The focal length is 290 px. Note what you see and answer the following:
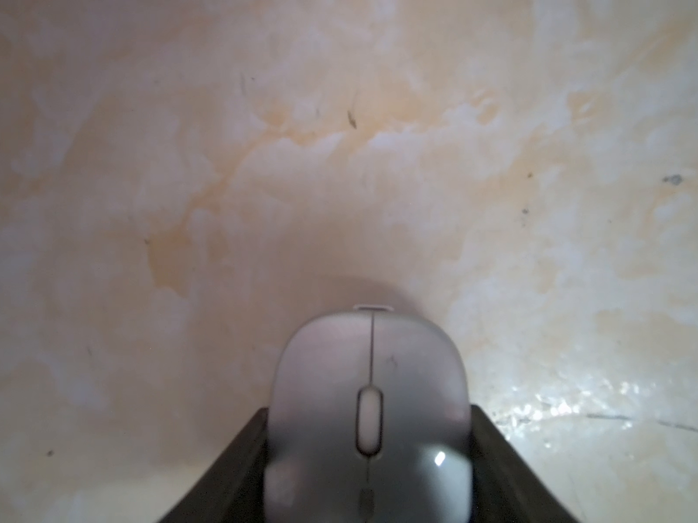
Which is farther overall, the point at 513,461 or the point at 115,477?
the point at 115,477

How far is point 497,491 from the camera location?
0.067 meters

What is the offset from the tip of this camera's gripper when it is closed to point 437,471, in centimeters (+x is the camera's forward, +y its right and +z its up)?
(-2.4, 1.7, 0.1)

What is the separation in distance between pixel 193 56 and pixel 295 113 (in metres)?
0.034

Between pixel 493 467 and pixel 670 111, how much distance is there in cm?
10.8

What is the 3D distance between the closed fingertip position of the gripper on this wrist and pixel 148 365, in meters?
0.072

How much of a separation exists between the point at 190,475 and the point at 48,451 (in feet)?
0.158

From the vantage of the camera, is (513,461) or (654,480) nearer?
(513,461)

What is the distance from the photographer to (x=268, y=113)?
0.088m

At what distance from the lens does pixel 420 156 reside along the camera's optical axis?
0.286 feet

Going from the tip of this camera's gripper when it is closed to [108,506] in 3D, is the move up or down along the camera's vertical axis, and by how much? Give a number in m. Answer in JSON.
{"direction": "down", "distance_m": 0.029}

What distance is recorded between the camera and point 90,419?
0.335ft

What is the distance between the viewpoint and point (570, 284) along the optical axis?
89 mm

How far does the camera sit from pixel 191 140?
0.091m

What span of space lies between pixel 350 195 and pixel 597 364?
0.094 m

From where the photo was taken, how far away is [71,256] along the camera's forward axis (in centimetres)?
9.7

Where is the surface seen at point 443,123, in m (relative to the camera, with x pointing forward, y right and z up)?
(0.086, 0.028, 0.038)

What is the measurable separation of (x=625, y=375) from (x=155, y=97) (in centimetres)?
16.7

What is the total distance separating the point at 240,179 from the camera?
0.299ft

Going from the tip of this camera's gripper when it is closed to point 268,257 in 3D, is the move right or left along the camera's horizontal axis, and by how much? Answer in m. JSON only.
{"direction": "left", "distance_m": 0.030}

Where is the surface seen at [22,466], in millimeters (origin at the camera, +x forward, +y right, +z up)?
(105, -110, -65)

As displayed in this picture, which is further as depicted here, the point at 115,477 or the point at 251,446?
the point at 115,477

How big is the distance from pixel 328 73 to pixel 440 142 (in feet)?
0.126

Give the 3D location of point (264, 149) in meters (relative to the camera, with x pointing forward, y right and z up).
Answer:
(0.090, -0.025, 0.032)

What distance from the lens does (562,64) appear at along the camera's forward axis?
8.2 centimetres
